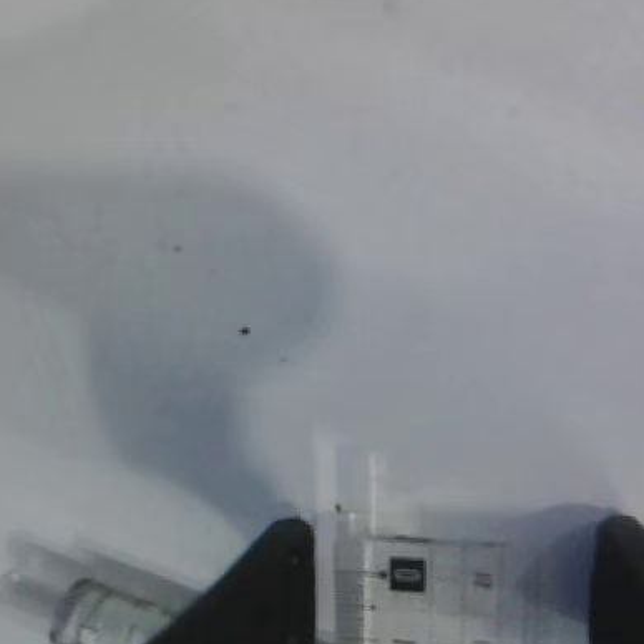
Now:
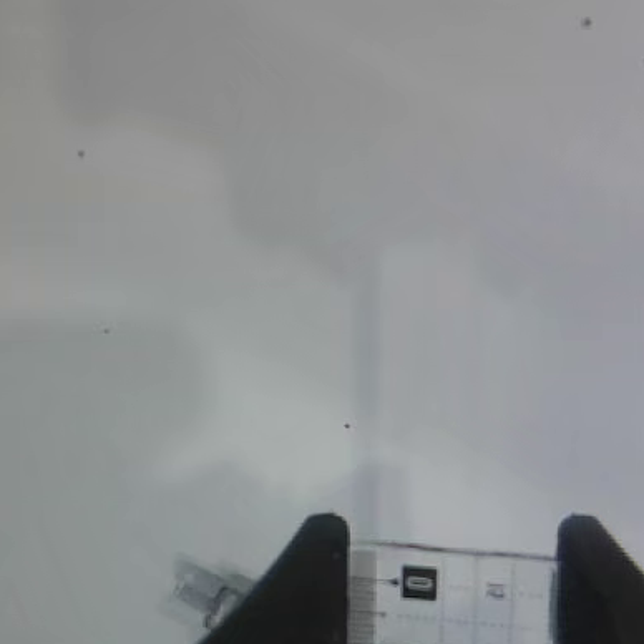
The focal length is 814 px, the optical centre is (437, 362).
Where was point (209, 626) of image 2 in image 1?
[69, 640]
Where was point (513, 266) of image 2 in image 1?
[503, 24]
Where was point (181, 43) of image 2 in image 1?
out of view
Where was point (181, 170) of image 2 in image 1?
out of view
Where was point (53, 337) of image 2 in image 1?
out of view
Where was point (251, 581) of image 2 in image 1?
[129, 567]
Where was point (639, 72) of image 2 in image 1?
out of view
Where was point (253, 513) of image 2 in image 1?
[118, 467]
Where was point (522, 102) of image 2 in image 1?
out of view
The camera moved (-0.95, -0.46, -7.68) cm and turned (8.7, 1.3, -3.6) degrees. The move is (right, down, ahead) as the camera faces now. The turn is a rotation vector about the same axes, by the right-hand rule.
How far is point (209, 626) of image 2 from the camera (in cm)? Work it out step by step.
In image 1: (69, 640)
Lens distortion: small
With the camera's turn undone = (69, 640) rotated by (-8.7, -1.3, 3.6) degrees = (-1, 764)
Shift in x = -1 - 209 = -210 px
Pixels from centre = -1 - 437 = -438 px
Depth = (focal length * move right - pixels from centre * move ahead) / shift = (814 * (-0.95) - (-438) * (-7.68)) / (-210) = (-773.3 - 3363.84) / (-210) = -4137.14 / (-210) = 19.7 cm
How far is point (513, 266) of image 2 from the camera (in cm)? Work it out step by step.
In image 1: (503, 24)
Lens distortion: small
With the camera's turn undone = (503, 24) rotated by (-8.7, -1.3, 3.6) degrees = (498, 166)
Shift in y = 166 - 266 = -100 px
Pixels from centre = 166 - 362 = -196 px
Depth = (focal length * move down - pixels from centre * move ahead) / shift = (814 * (-0.46) - (-196) * (-7.68)) / (-100) = (-374.44 - 1505.28) / (-100) = -1879.72 / (-100) = 18.8 cm
